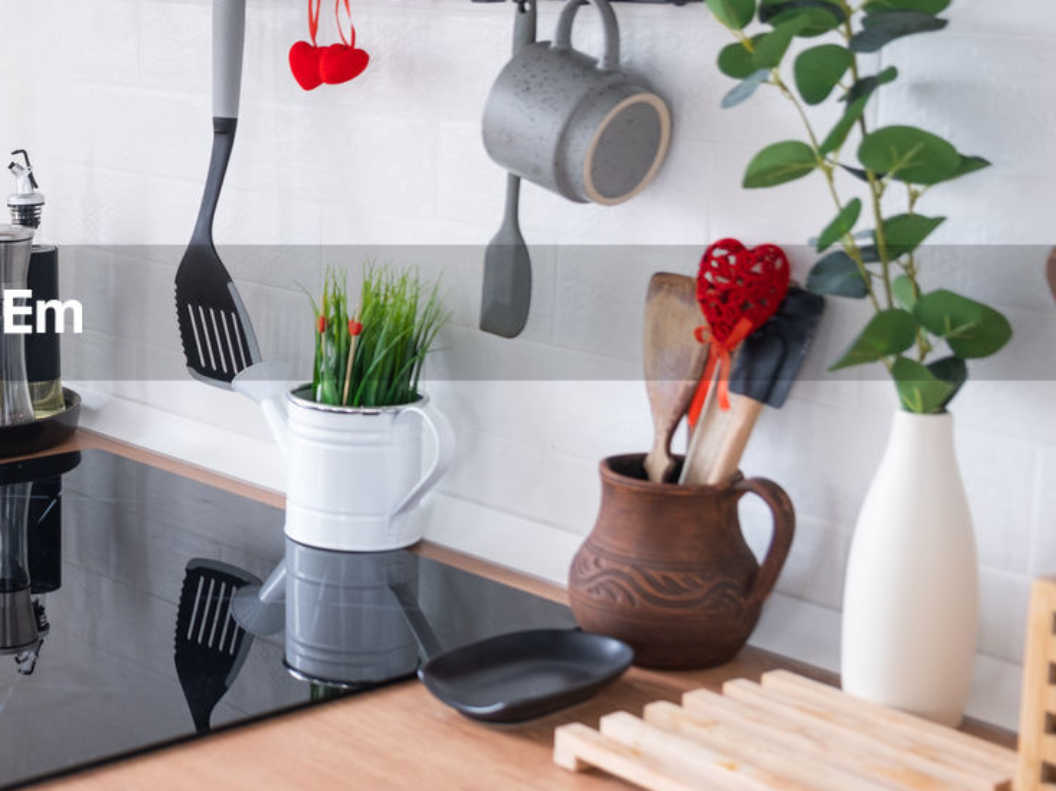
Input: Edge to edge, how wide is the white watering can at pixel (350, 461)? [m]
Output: 0.159 meters
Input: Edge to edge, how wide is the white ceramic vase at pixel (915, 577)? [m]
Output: 0.078 meters
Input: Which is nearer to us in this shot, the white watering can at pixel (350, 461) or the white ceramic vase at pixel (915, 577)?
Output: the white ceramic vase
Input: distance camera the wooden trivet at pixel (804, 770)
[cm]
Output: 156.6 centimeters
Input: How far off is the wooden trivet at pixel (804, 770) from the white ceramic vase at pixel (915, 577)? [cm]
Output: 14.0 centimeters
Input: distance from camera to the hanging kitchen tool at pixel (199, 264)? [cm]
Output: 209.2 centimeters
